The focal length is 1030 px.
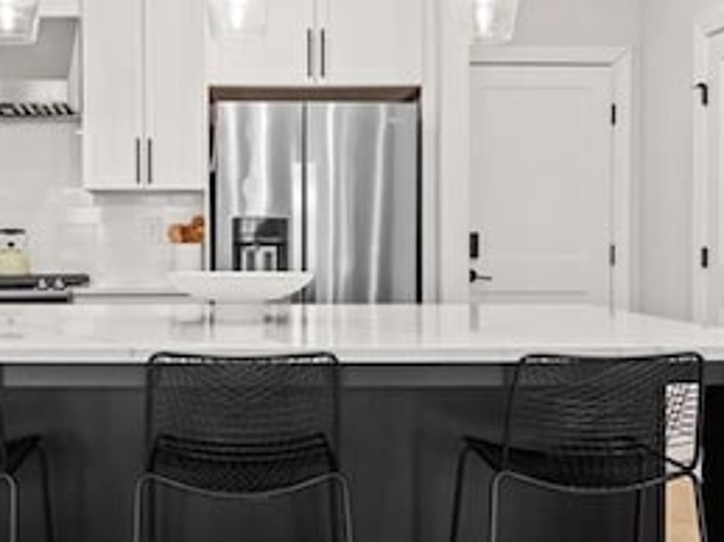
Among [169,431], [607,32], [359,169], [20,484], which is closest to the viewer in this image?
[169,431]

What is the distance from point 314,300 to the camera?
15.0 feet

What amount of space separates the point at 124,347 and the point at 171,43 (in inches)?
116

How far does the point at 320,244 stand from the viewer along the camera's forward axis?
456 cm

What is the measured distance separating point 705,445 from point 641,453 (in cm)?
19

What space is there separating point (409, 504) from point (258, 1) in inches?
53.8

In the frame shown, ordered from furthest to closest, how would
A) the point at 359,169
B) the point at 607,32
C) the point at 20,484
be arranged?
the point at 607,32
the point at 359,169
the point at 20,484

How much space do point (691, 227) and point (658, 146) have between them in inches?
23.3

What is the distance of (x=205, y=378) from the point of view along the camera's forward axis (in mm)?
2109

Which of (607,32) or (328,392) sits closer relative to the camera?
(328,392)

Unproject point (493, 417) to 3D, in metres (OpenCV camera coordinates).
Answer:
(0.33, 0.37, 2.71)

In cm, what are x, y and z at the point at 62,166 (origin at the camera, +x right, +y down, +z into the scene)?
(-151, -53, 504)

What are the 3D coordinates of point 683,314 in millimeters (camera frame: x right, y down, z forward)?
(1464, 191, 4968)

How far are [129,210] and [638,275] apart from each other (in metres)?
2.63

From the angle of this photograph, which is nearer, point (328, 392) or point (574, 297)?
point (328, 392)

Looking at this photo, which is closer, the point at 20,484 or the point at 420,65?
the point at 20,484

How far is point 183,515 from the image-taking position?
264 cm

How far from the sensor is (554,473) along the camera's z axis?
7.58ft

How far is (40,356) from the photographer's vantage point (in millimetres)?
2083

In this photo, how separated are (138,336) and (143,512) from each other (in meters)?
0.57

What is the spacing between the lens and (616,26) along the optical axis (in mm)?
5503

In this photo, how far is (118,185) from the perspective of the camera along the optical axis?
4.78 meters

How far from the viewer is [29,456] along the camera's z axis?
8.00 feet
